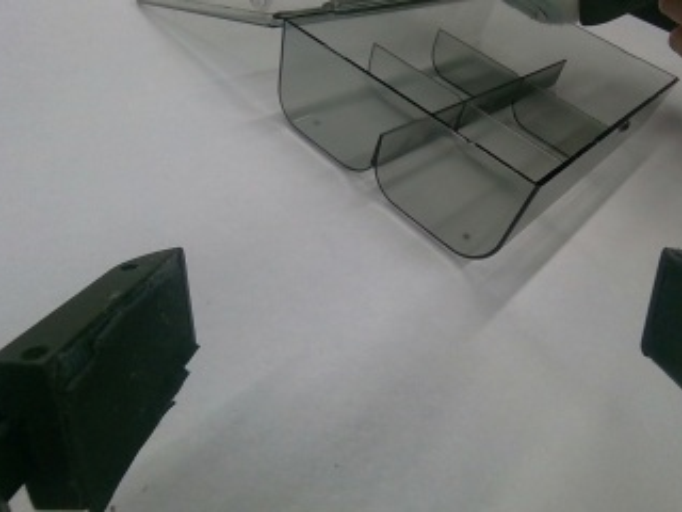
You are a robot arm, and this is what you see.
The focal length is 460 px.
how far away is pixel (339, 423) from pixel (263, 124)
In meters, please. No need to be exact. Digits only. -> 0.14
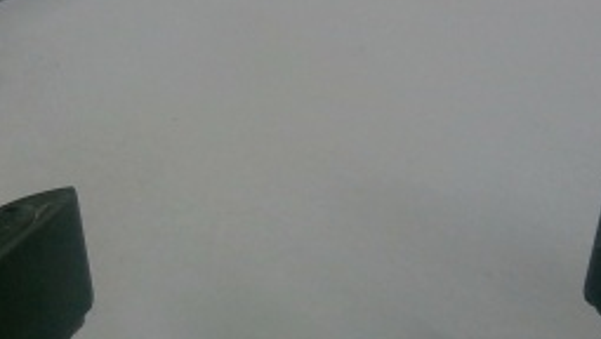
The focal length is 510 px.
how far away is pixel (234, 128) from pixel (24, 34)
In meters, please. No need to be exact. Digits only. -> 0.13
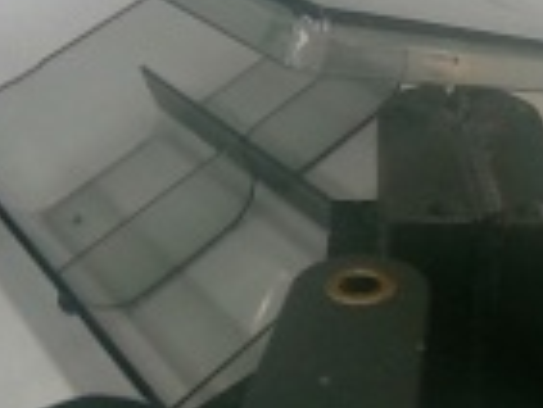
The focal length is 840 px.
how far away is pixel (102, 298) from pixel (90, 94)
In meters, please. No need to be exact. Digits only. -> 0.07
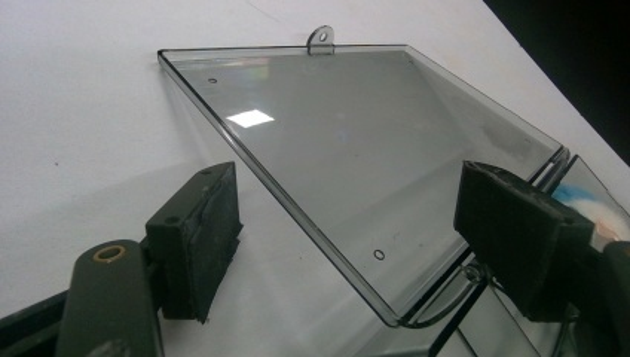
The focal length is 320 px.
how far away is pixel (269, 225) from pixel (348, 335)
In meters, please. No need to be exact. Digits only. -> 0.05
